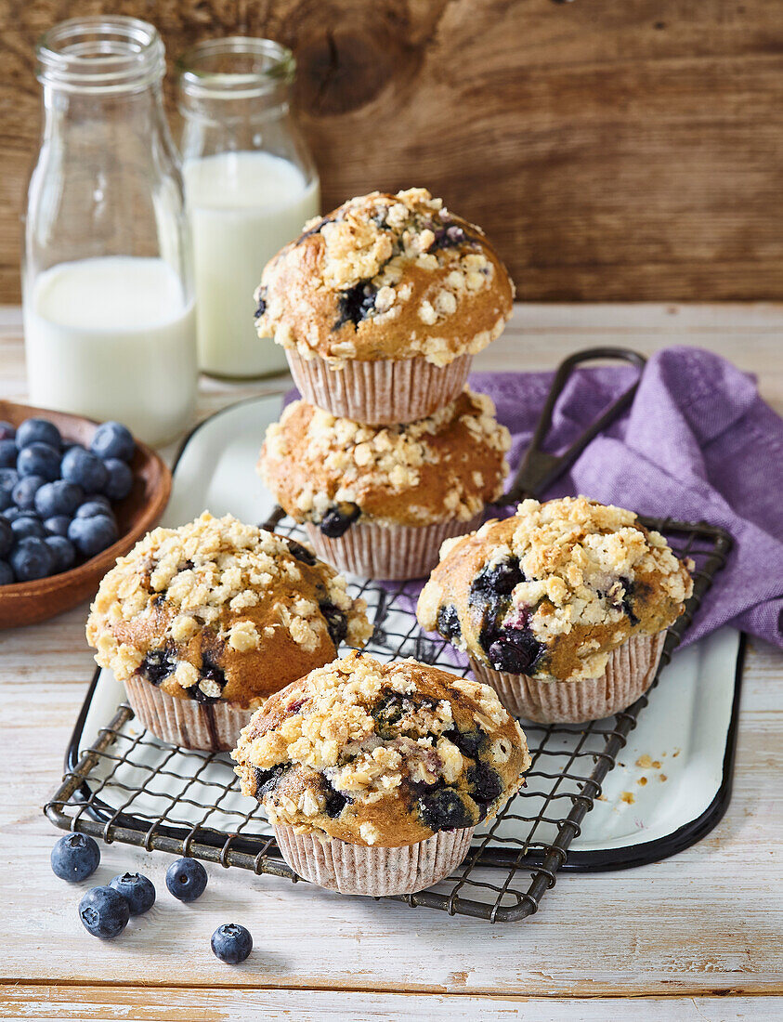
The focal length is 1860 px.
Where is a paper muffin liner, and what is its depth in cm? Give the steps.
Location: (373, 860)
Opposite edges: (285, 860), (459, 862)
Apparent size = √((459 − 285)² + (862 − 860)²) = 174 px
Actual size ≈ 5.0 cm
Distance from the camera = focal length × actual size ÷ apparent size = 1860 × 5.0 ÷ 174 = 53.4 cm
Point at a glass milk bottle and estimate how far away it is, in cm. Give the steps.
Location: (109, 236)
Opposite edges: (96, 19), (121, 420)
Apparent size = √((121 − 96)² + (420 − 19)²) = 402 px
Actual size ≈ 16.8 cm
Distance from the camera = focal length × actual size ÷ apparent size = 1860 × 16.8 ÷ 402 = 77.7 cm
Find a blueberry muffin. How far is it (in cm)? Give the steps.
Location: (379, 770)
Opposite edges: (242, 787), (527, 754)
Apparent size = √((527 − 242)² + (787 − 754)²) = 287 px
Actual size ≈ 8.3 cm
Distance from the camera = focal length × actual size ÷ apparent size = 1860 × 8.3 ÷ 287 = 53.8 cm
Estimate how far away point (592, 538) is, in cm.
60.1
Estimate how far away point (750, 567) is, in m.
0.685
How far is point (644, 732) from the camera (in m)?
0.623
